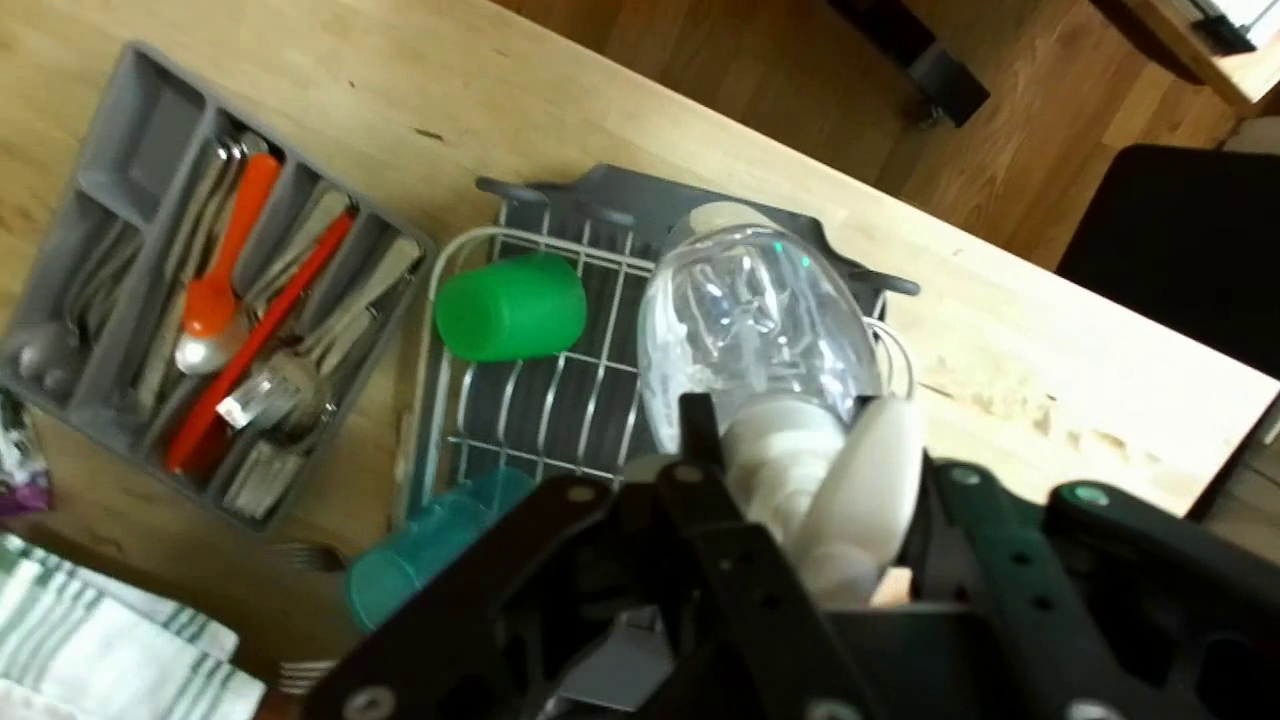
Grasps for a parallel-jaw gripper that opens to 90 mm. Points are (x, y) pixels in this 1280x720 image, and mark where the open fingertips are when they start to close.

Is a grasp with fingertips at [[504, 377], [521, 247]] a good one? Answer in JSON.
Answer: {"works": true}

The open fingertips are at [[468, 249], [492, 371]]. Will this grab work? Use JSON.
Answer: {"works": true}

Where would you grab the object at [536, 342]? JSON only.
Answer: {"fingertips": [[497, 370], [517, 253]]}

